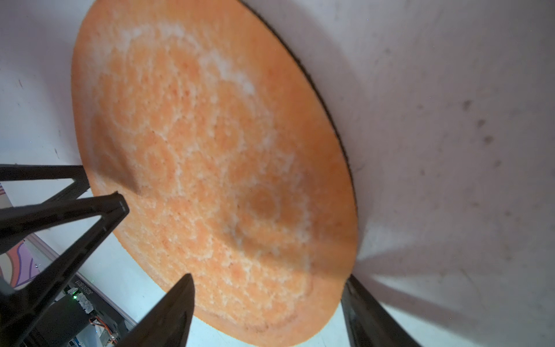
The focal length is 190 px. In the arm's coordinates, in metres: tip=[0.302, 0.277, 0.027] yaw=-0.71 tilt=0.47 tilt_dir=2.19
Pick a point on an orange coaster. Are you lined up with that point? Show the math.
Orange coaster: at (205, 129)
Going straight down, the gripper lands at: (280, 269)
Error right in the image ≈ -0.033 m
Error up in the image ≈ 0.067 m
Image right, in the arm's axes = (cos(yaw), sin(yaw)) = (cos(-0.71), sin(-0.71)) = (0.758, -0.652)
Image up, in the arm's axes = (-sin(yaw), cos(yaw)) = (0.652, 0.758)
Move = error right × image right + error up × image up = -0.033 × (0.758, -0.652) + 0.067 × (0.652, 0.758) = (0.019, 0.072) m
New position = tip + move = (0.302, 0.277) + (0.019, 0.072) = (0.321, 0.349) m
Distance to move = √(0.019² + 0.072²) = 0.074 m
Lined up (within 0.02 m)? 0.074 ≥ 0.02, so no
